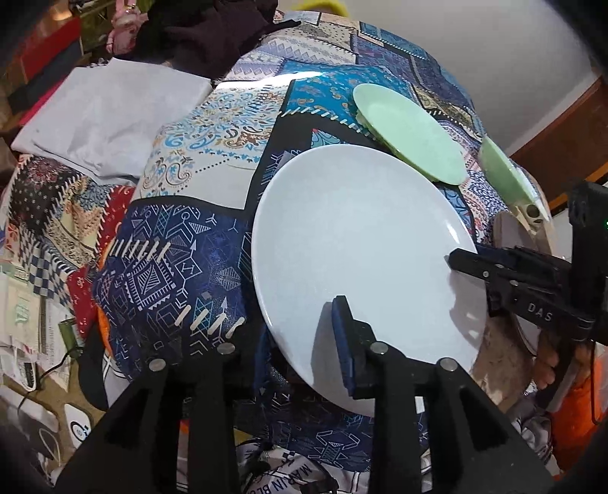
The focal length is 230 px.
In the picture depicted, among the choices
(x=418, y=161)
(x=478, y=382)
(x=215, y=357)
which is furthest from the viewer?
(x=418, y=161)

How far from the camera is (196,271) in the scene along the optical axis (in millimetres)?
117

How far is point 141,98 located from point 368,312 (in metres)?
0.471

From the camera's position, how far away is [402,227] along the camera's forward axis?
0.165 m

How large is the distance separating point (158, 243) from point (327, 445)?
0.575 ft

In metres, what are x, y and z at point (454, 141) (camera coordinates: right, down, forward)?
(0.228, -0.158, 0.276)

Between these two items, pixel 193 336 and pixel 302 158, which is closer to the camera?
pixel 193 336

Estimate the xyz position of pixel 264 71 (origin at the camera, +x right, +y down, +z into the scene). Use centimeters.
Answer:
(-6.5, -28.1, 29.7)

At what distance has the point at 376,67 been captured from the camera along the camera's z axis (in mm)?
320

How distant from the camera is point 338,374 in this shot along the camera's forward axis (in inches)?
3.91

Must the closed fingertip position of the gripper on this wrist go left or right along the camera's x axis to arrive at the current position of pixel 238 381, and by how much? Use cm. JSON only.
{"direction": "left", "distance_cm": 2.1}

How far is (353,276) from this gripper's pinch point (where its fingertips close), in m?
0.034

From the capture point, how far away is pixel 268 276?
0.354ft

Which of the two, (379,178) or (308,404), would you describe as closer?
(308,404)

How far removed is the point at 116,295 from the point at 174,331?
0.052 metres

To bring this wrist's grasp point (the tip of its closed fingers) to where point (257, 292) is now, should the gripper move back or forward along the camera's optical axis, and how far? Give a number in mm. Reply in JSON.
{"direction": "back", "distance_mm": 29}

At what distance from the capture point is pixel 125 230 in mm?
129

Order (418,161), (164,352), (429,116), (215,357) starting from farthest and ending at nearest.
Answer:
1. (429,116)
2. (418,161)
3. (164,352)
4. (215,357)

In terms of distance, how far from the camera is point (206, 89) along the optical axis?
32.5 centimetres

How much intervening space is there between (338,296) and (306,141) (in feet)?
0.415

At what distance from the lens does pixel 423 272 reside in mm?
157

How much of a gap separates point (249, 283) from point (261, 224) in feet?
0.108

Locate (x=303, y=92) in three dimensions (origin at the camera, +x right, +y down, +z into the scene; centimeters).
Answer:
(-0.1, -17.3, 22.2)

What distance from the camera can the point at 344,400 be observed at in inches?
3.54

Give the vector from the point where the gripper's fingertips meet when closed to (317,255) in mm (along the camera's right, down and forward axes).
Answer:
(7, -29, 1)

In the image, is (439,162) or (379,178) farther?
(439,162)

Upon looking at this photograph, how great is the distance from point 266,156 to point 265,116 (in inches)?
2.96
